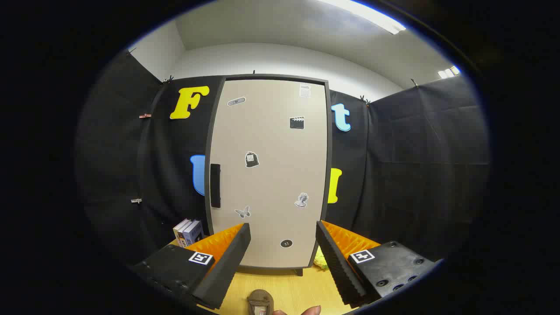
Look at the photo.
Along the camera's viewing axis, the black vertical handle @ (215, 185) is 39 centimetres out.
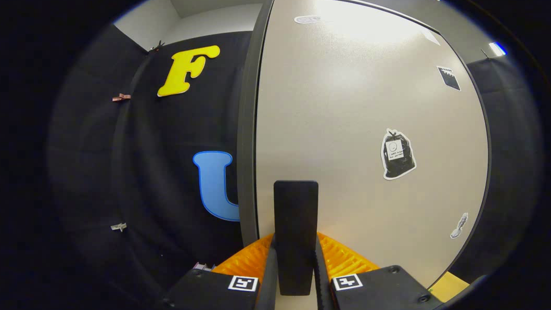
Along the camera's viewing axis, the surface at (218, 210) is 62 centimetres out.
